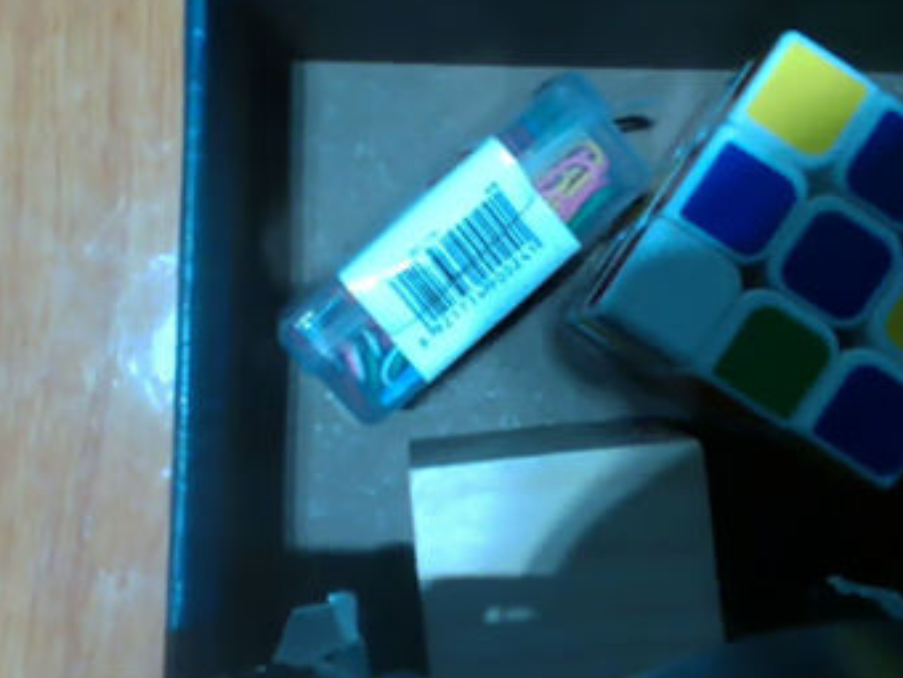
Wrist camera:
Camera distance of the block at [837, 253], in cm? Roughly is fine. approx. 20 centimeters
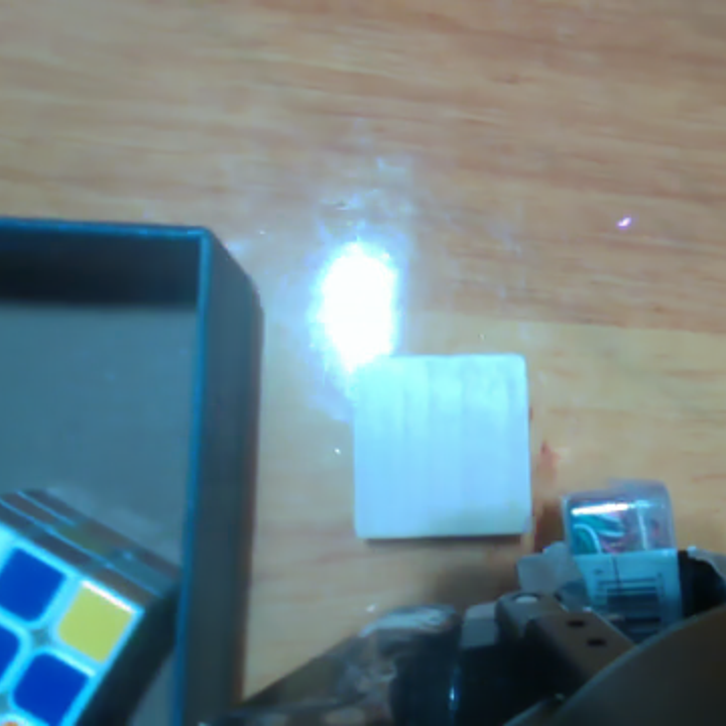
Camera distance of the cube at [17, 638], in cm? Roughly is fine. approx. 23 centimeters
